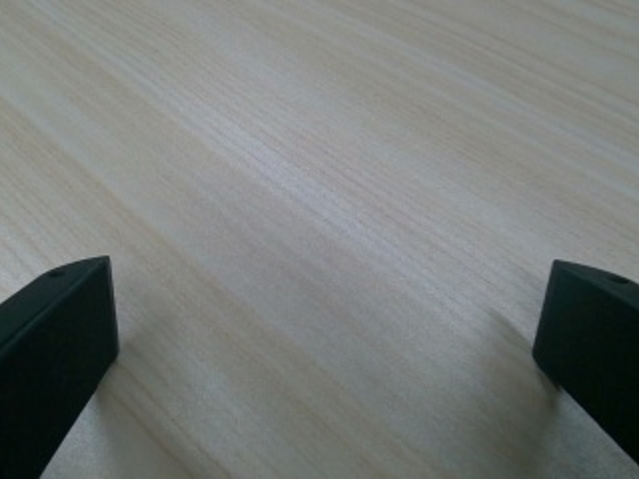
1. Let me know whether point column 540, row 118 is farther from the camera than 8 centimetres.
yes
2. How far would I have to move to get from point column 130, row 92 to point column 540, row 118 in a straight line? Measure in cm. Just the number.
12.4
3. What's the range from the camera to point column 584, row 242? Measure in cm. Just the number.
11.6
